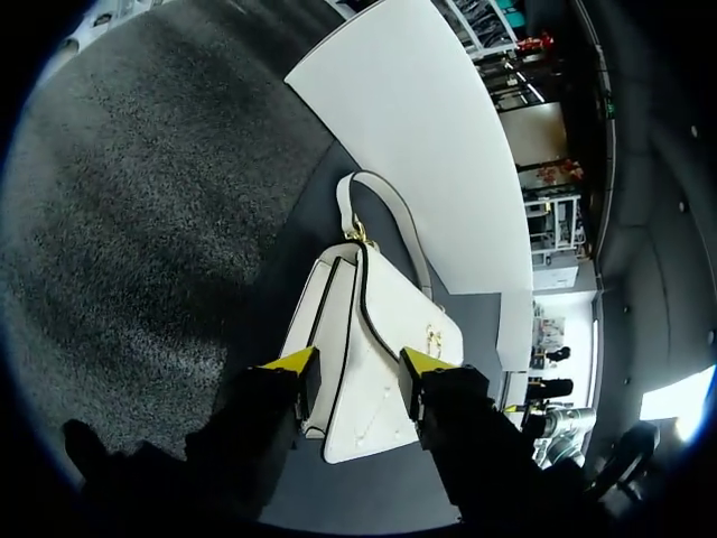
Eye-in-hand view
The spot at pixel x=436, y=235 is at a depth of 0.270 m.
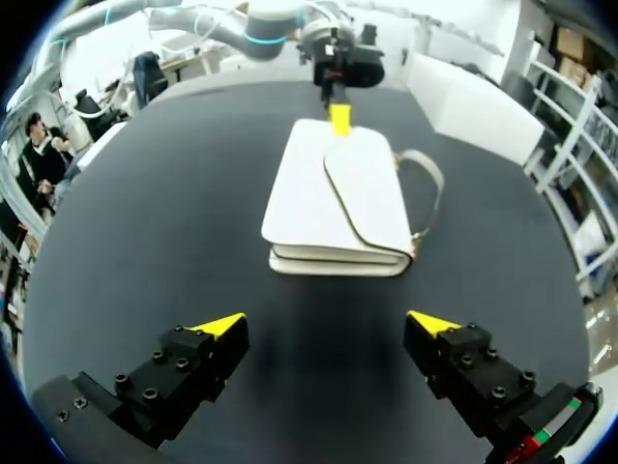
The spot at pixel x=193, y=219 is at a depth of 0.258 m.
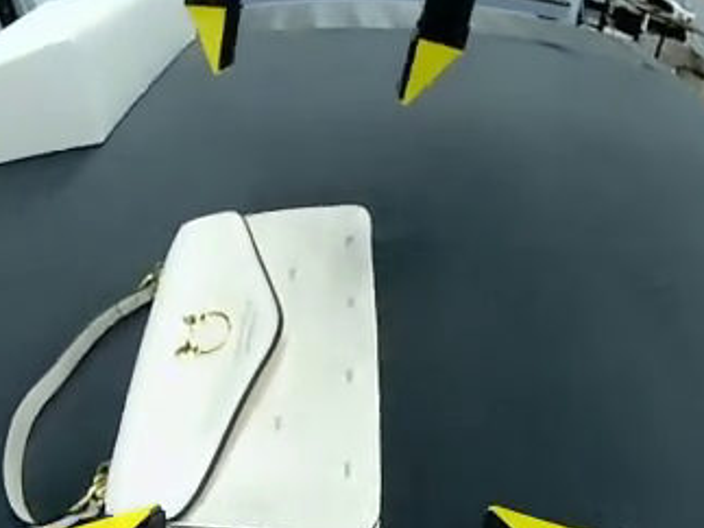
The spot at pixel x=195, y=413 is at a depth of 0.204 m.
